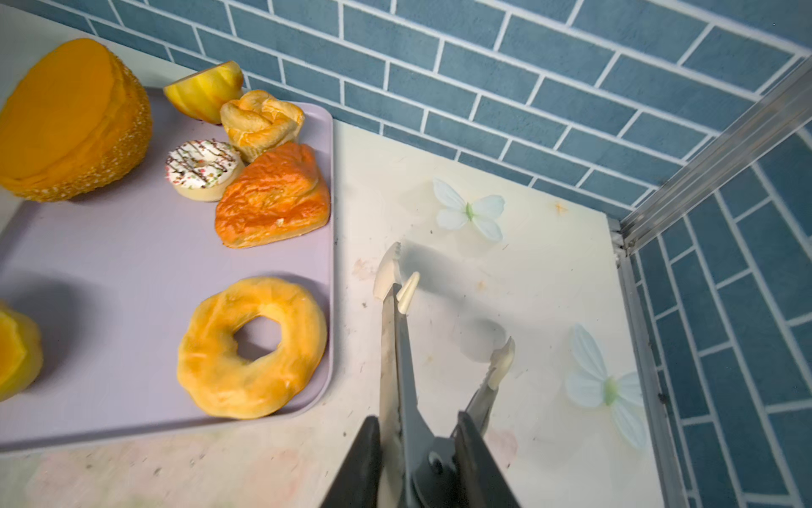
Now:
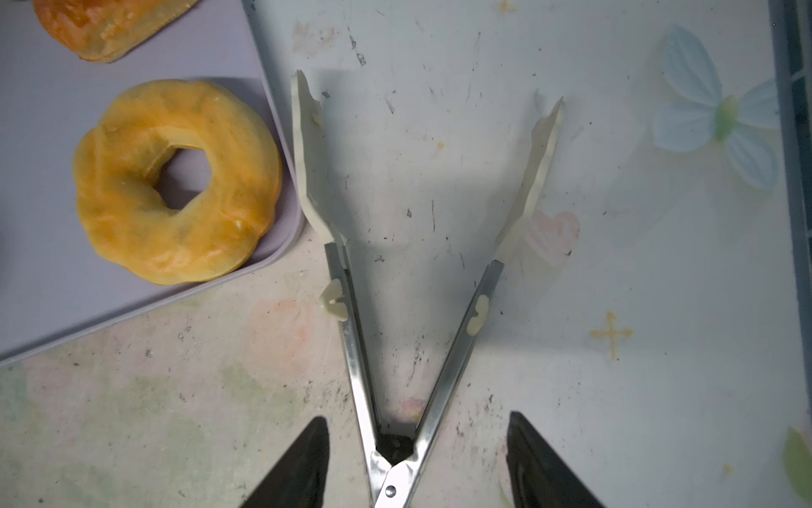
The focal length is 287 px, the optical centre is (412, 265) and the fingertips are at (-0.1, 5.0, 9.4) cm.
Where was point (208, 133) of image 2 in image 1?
[291, 318]
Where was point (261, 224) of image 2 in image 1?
[300, 387]
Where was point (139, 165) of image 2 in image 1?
[235, 323]
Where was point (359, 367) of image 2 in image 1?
out of view
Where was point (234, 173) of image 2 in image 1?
[298, 348]
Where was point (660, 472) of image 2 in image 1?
out of view
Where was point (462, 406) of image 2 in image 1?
out of view
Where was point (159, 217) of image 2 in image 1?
[235, 364]
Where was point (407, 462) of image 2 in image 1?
out of view
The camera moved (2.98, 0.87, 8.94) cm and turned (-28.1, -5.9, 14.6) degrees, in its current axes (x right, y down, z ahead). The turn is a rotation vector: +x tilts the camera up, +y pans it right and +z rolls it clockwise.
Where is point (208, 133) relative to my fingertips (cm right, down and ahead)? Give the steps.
Match in image 1: (291, 318)
Lens distortion: small
Without the rotation = (291, 318) rotated by (28.1, 5.9, -14.6) degrees = (323, 201)
Shift in x = 323 - 208 = 115 px
Pixels from centre = 323 - 412 = -89 px
Depth = (focal length * move right - pixels from centre * move ahead) / shift = (287 * 2.98 - (-89) * 8.94) / 115 = (855.26 - (-795.66)) / 115 = 1650.92 / 115 = 14.4 cm
Right of the camera: about -10.3 cm
Down from the camera: about -6.2 cm
From the fingertips = (right, down, depth) - fingertips = (-10.3, -6.2, 14.4) - (-0.1, 5.0, 9.4) = (-10.2, -11.2, 5.0) cm
Between the fingers? no
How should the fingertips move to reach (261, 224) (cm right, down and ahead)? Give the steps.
Match in image 1: (300, 387)
Lens distortion: small
Without the rotation = (300, 387) rotated by (28.1, 5.9, -14.6) degrees = (355, 257)
Shift in x = 355 - 261 = 94 px
Pixels from centre = 355 - 412 = -57 px
Depth = (focal length * move right - pixels from centre * move ahead) / shift = (287 * 2.98 - (-57) * 8.94) / 94 = (855.26 - (-509.58)) / 94 = 1364.84 / 94 = 14.5 cm
Right of the camera: about -7.7 cm
Down from the camera: about -1.9 cm
From the fingertips = (right, down, depth) - fingertips = (-7.7, -1.9, 14.5) - (-0.1, 5.0, 9.4) = (-7.6, -6.9, 5.1) cm
Between the fingers? no
